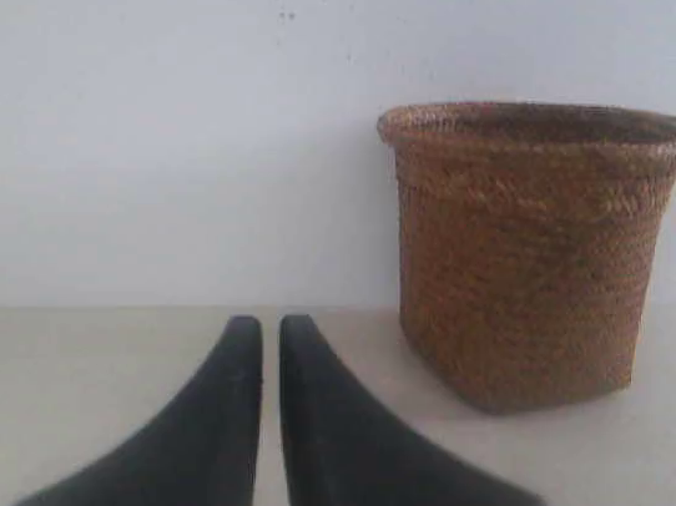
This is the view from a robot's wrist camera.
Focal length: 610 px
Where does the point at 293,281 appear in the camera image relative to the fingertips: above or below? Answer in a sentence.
The point at 293,281 appears above the fingertips in the camera image.

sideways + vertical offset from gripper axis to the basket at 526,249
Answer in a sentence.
In the gripper frame, pointing the fingers straight at the basket at 526,249 calls for a shift of 18.9 centimetres right and 11.6 centimetres down.

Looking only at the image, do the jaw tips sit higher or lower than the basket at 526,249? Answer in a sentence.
In the image, the jaw tips appear lower than the basket at 526,249.

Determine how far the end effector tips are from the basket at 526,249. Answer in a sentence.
The basket at 526,249 sits 39.6 centimetres from the gripper's fingertips.

